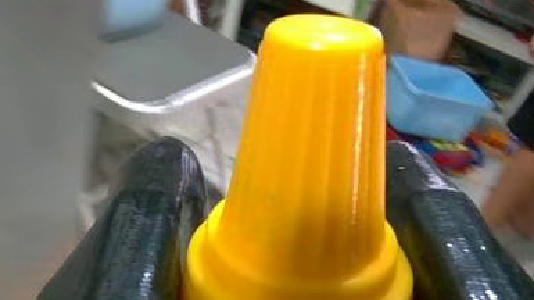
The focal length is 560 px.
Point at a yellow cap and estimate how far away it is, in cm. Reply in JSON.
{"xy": [308, 211], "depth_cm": 6.1}
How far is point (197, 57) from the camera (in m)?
1.036
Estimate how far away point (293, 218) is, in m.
0.062
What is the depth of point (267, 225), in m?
0.063
